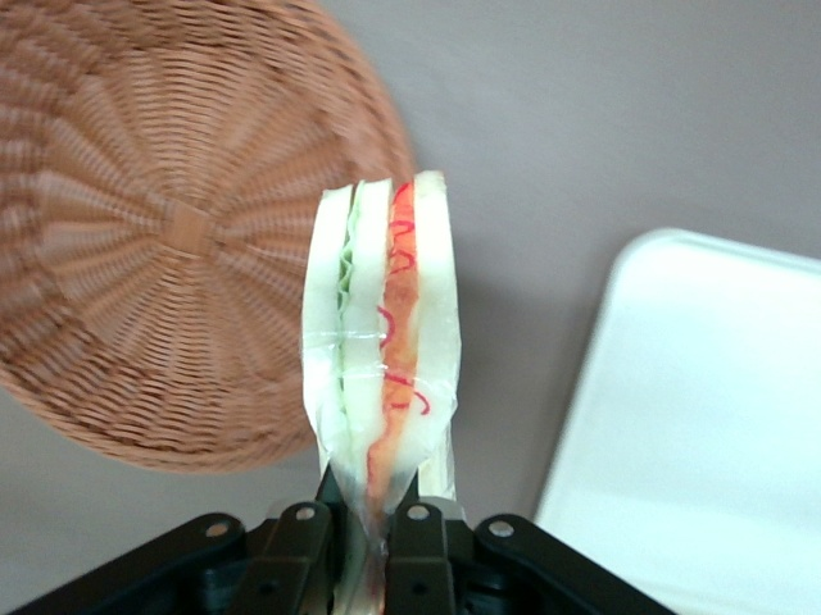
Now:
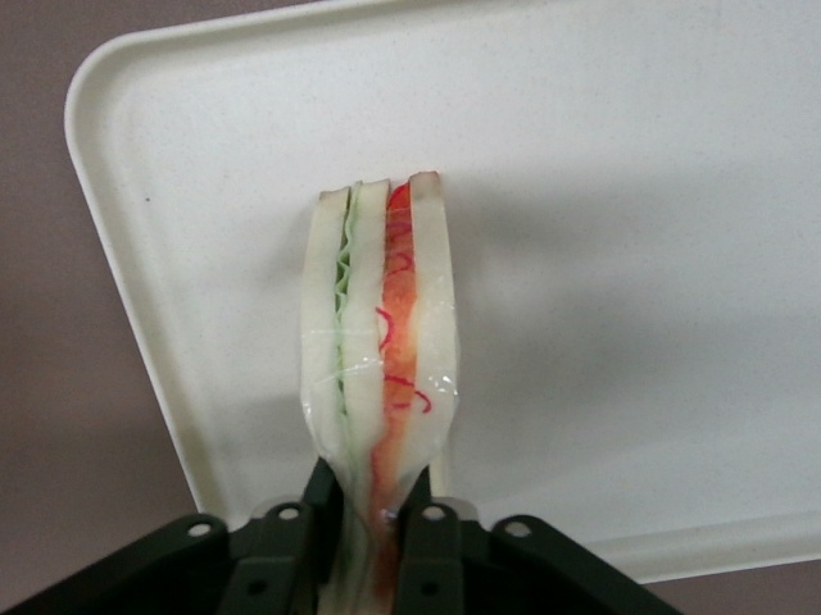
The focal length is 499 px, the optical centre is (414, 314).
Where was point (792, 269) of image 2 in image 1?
out of view
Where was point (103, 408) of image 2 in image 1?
[514, 403]
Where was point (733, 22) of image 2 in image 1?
out of view
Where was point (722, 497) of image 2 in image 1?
out of view
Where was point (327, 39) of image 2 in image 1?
[771, 264]
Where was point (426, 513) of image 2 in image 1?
on the gripper
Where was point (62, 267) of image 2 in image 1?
[549, 316]
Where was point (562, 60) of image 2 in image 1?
out of view
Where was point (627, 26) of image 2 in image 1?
out of view
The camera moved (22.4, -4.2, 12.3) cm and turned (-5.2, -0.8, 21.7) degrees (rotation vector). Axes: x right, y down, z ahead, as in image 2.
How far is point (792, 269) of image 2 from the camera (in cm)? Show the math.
In image 1: out of view, so can't triangulate
Depth ~ 20.5 cm
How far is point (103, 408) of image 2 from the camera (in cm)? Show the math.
In image 1: (514, 403)
Lens distortion: small
With the camera's turn undone = (514, 403) rotated by (5.2, 0.8, -21.7) degrees = (538, 314)
Shift in x = 538 - 103 = 435 px
Pixels from centre = 538 - 414 = 124 px
Depth = (focal length * move right - pixels from centre * move ahead) / shift = (499 * 22.4 - 124 * 12.3) / 435 = (11177.6 - 1525.2) / 435 = 9652.4 / 435 = 22.2 cm
